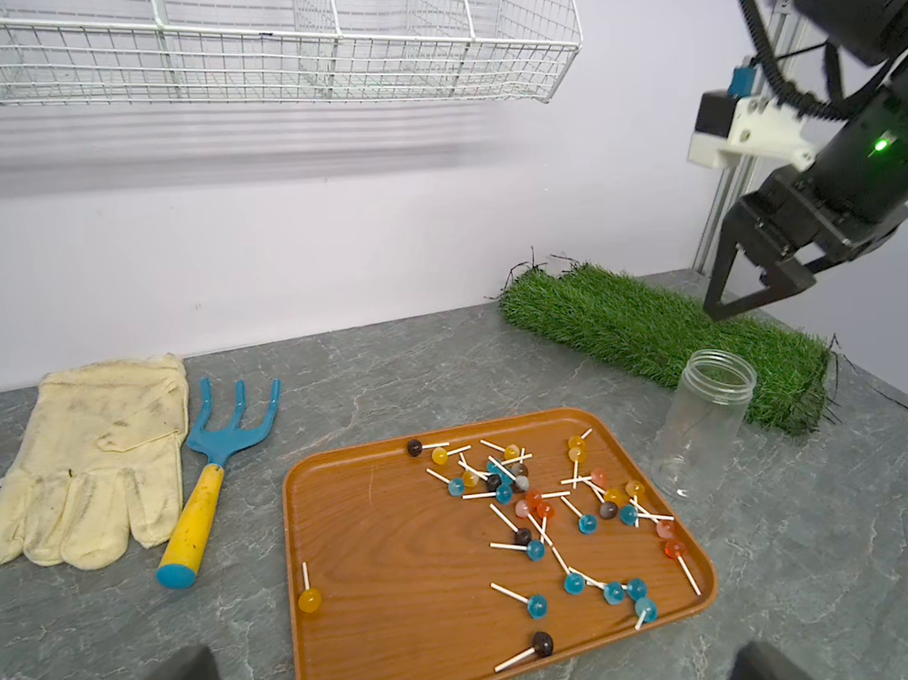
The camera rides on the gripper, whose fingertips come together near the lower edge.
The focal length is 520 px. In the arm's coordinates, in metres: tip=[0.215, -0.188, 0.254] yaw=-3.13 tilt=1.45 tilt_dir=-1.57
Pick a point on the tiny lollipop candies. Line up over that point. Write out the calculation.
Tiny lollipop candies: pixel (547, 516)
Spot straight below the gripper: below the image
Offset right in the image ~ 0.091 m
Offset up in the image ~ 0.248 m
Image right, in the arm's axes = (cos(yaw), sin(yaw)) = (cos(-3.13), sin(-3.13)) = (-1.000, -0.012)
Image up, in the arm's axes = (-sin(yaw), cos(yaw)) = (0.012, -1.000)
Move = offset right * image right + offset up * image up = 0.091 * (-1.000, -0.012) + 0.248 * (0.012, -1.000) = (-0.088, -0.249) m
Goal = tip + move = (0.215, -0.188) + (-0.088, -0.249) = (0.127, -0.437) m
Distance to move = sqrt((-0.088)**2 + (-0.249)**2) = 0.264 m
Lined up before the move (within 0.02 m)? 0.264 >= 0.02, so no
